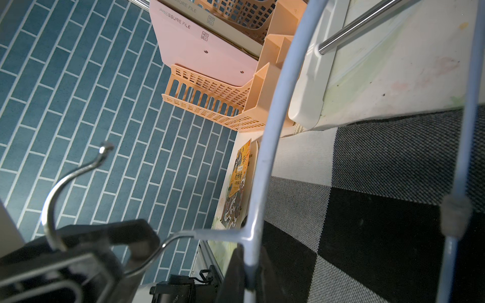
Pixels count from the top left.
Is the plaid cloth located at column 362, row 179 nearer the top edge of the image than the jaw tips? Yes.
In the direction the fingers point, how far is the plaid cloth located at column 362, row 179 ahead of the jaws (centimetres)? That'd be 8.4 cm.
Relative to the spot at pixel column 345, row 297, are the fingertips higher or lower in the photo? The fingertips are higher in the photo.
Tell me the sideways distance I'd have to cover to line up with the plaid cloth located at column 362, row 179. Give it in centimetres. It's 11.8 cm to the right.
